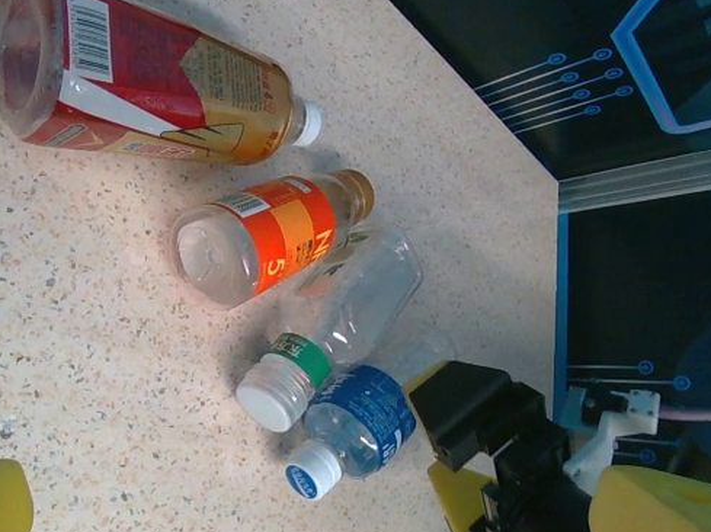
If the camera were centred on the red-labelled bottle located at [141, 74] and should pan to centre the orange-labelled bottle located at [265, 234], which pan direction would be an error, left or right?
Left.
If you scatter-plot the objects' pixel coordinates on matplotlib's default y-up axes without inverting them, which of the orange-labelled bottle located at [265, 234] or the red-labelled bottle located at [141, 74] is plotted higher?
The orange-labelled bottle.
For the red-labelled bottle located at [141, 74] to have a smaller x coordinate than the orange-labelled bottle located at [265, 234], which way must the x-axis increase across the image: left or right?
Right.
